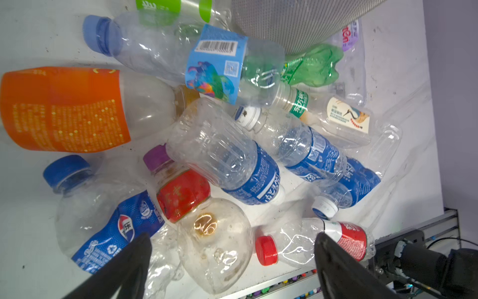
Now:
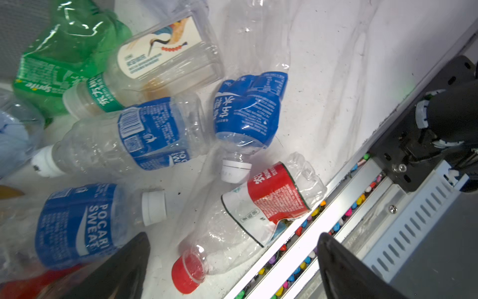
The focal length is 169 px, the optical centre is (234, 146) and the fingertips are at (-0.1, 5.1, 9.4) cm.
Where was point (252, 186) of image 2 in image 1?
[344, 228]
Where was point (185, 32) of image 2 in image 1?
[364, 122]
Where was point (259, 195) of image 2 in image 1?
[346, 236]
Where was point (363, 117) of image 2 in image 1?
[376, 227]
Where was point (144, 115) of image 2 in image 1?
[328, 146]
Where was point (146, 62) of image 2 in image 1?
[340, 117]
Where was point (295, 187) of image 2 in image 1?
[366, 246]
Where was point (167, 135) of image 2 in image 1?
[327, 165]
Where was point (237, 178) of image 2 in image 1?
[330, 215]
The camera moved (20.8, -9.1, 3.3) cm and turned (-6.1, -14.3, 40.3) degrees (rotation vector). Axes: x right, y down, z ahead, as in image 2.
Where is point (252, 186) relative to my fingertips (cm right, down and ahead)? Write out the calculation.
Same point in image 1: (344, 228)
Lens distortion: small
With the camera's turn undone = (344, 228) rotated by (6.1, 14.3, -40.3) degrees = (442, 100)
Shift in x = 442 − 252 = 190 px
Pixels from centre = 442 − 234 = 208 px
Depth = (focal length × move right − pixels from centre × move ahead) ÷ shift = (169 × 20.8 − 208 × 3.3) ÷ 190 = (3515.2 − 686.4) ÷ 190 = 2828.8 ÷ 190 = 14.9 cm
Right of the camera ≈ 1.6 cm
Down from the camera ≈ 3.3 cm
From the fingertips = (right, down, depth) − fingertips = (1.6, 3.3, 14.9) − (-0.1, 5.1, 9.4) = (1.7, -1.8, 5.5) cm
If I closed now, would that point be between the fingertips? no
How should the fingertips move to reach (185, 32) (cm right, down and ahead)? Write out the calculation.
Same point in image 1: (364, 122)
Lens distortion: small
With the camera's turn undone = (364, 122) rotated by (6.1, 14.3, -40.3) degrees = (381, -25)
Shift in x = 381 − 185 = 196 px
Pixels from centre = 381 − 234 = 147 px
Depth = (focal length × move right − pixels from centre × move ahead) ÷ shift = (169 × 20.8 − 147 × 3.3) ÷ 196 = (3515.2 − 485.1) ÷ 196 = 3030.1 ÷ 196 = 15.5 cm
Right of the camera ≈ -4.5 cm
Down from the camera ≈ -9.9 cm
From the fingertips = (right, down, depth) − fingertips = (-4.5, -9.9, 15.5) − (-0.1, 5.1, 9.4) = (-4.4, -15.0, 6.1) cm
If I closed now, would that point be between the fingertips? no
